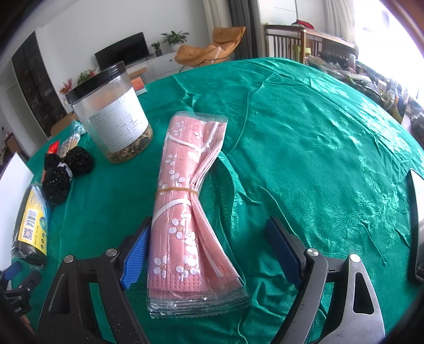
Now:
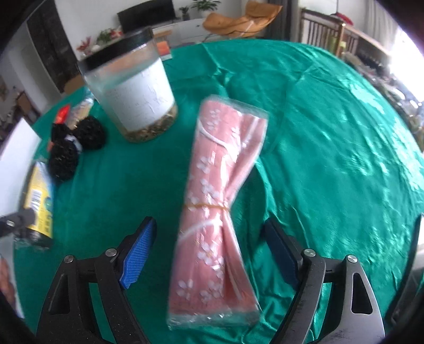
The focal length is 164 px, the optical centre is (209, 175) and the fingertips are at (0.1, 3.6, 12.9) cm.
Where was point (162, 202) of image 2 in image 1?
[142, 205]
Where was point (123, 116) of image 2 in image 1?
[107, 139]
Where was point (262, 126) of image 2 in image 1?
[223, 128]
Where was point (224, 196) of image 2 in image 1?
[190, 181]
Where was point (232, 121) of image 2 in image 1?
[195, 128]
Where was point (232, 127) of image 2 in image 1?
[196, 132]
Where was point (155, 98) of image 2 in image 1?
[131, 120]
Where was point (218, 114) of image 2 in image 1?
[183, 124]
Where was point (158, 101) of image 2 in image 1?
[134, 123]
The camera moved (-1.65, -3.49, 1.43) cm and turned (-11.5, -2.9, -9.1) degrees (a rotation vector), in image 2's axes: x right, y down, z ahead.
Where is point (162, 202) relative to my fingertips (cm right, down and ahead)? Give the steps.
In image 1: (142, 205)
Lens distortion: small
Without the rotation = (142, 205) rotated by (11.5, 2.9, 9.1) degrees = (151, 162)
Parallax in y = 162 - 202 = -40 px
Pixels from centre = 162 - 175 = -13 px
Depth = (focal length * move down - pixels from centre * move ahead) / parallax = (164 * (-3.49) - (-13) * 1.43) / (-40) = (-572.36 - (-18.59)) / (-40) = -553.77 / (-40) = 13.8 cm
Right of the camera ≈ -4.2 cm
Down from the camera ≈ 2.4 cm
From the fingertips = (right, down, depth) - fingertips = (-4.2, 2.4, 13.8) - (0.1, 3.6, 12.9) = (-4.3, -1.2, 0.9) cm
Between the fingers? maybe
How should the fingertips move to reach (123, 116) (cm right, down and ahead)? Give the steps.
In image 1: (107, 139)
Lens distortion: too large to triangulate
Estimated depth ≈ 14.5 cm
Right of the camera ≈ -8.9 cm
Down from the camera ≈ -6.0 cm
From the fingertips = (right, down, depth) - fingertips = (-8.9, -6.0, 14.5) - (0.1, 3.6, 12.9) = (-9.0, -9.6, 1.6) cm
Between the fingers? no
